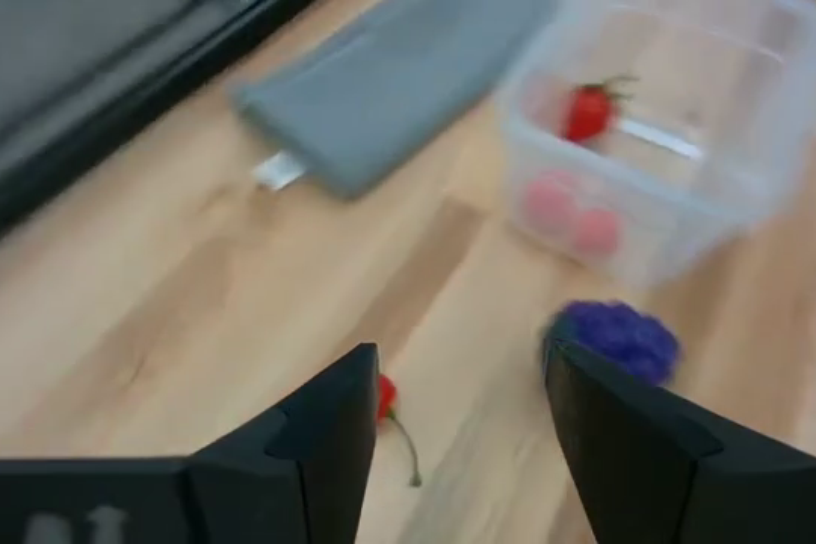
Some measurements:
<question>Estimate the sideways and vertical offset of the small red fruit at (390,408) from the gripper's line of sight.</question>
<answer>The offset is 2.1 centimeters left and 7.8 centimeters down.</answer>
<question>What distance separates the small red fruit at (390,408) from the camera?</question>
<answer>Close to 22.5 centimeters.</answer>
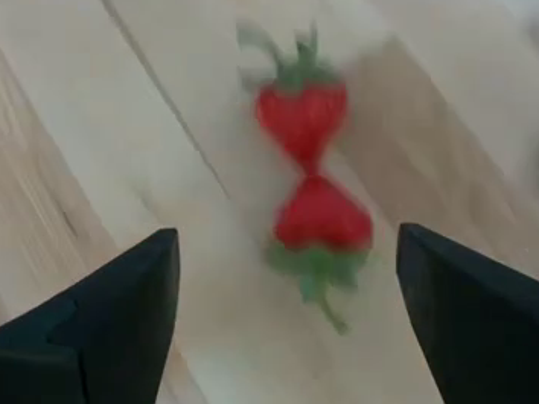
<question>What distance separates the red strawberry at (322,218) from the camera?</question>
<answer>Close to 15.2 centimeters.</answer>
